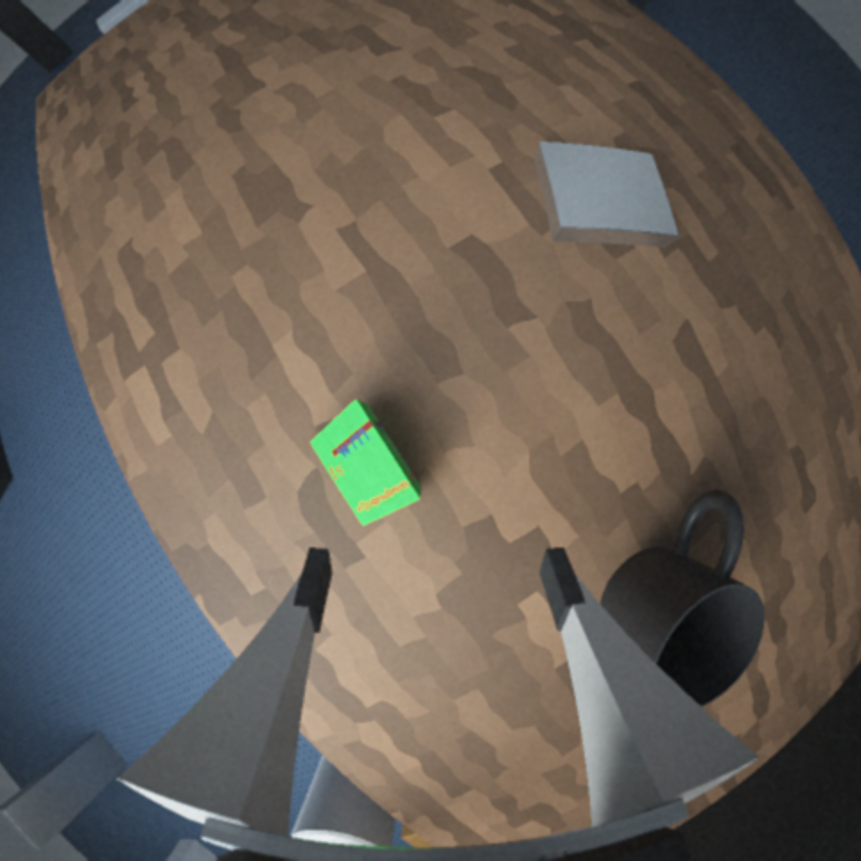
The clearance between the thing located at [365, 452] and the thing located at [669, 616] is 12.7 cm.
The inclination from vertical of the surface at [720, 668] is 0 deg.
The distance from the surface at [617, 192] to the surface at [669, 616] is 23.2 cm.
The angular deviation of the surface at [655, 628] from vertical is 0 deg.
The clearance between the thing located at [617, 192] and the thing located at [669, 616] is 15.1 cm.
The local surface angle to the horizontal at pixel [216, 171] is 0 deg.
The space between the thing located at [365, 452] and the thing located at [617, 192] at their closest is 14.7 cm.
